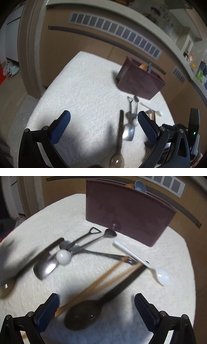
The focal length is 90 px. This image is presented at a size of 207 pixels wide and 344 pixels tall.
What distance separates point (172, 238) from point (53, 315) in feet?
1.206

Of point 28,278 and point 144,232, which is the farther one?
point 144,232

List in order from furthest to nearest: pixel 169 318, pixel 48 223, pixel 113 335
pixel 48 223 → pixel 113 335 → pixel 169 318

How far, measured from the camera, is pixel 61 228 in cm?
18.1

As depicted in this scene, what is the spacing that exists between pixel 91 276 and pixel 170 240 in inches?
10.63

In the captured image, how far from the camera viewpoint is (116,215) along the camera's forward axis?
174 millimetres

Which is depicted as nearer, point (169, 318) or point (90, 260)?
point (169, 318)

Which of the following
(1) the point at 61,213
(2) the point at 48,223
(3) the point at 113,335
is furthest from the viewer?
(1) the point at 61,213

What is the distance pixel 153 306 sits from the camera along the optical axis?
0.247 ft

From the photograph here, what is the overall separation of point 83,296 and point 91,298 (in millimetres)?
10

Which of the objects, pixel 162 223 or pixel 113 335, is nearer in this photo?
pixel 113 335

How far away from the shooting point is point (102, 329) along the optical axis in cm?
8.6

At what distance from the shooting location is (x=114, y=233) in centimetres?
18.9

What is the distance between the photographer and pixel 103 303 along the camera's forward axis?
0.350ft

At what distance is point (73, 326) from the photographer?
0.082 meters

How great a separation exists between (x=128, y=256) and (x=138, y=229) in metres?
0.067

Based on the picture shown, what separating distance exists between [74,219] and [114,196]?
4.43 inches

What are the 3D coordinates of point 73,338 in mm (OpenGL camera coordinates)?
(-32, -89, -74)

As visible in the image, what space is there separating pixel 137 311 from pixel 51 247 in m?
0.167

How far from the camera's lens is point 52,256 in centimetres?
13.5

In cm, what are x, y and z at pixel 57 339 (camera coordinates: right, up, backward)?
(-5.2, -9.1, -6.8)

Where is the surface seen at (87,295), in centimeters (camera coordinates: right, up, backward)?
(-1.9, -4.4, -10.8)

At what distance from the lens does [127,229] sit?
188 millimetres
